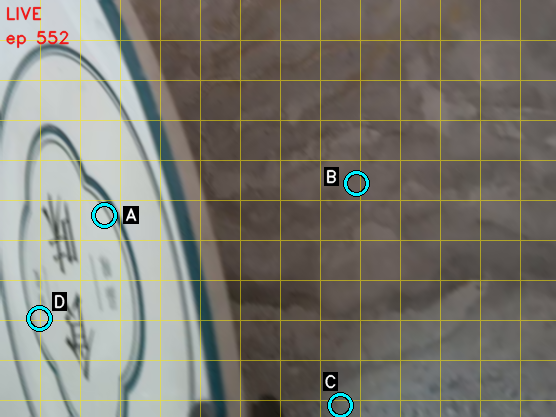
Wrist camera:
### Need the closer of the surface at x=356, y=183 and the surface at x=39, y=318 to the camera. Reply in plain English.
The surface at x=356, y=183 is closest.

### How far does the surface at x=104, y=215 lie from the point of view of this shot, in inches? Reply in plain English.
Its depth is about 5.6 inches.

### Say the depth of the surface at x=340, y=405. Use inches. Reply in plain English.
About 5.4 inches.

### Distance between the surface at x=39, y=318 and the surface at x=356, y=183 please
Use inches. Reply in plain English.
Close to 4.7 inches.

